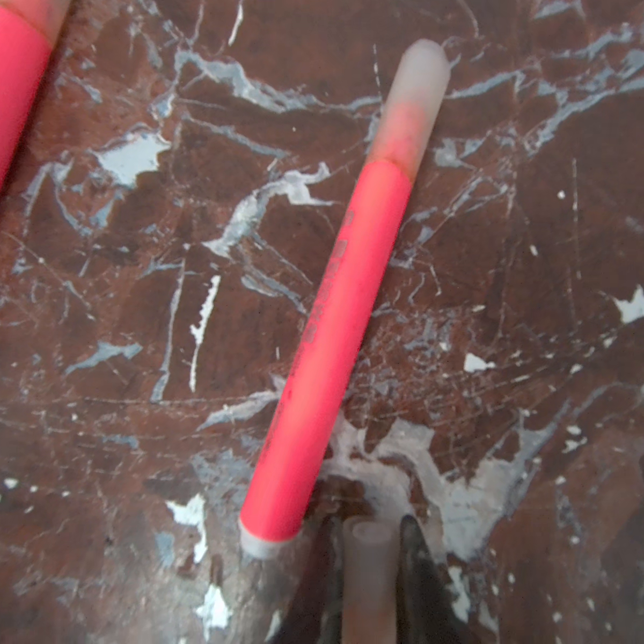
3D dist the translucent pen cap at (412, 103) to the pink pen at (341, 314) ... 6 cm
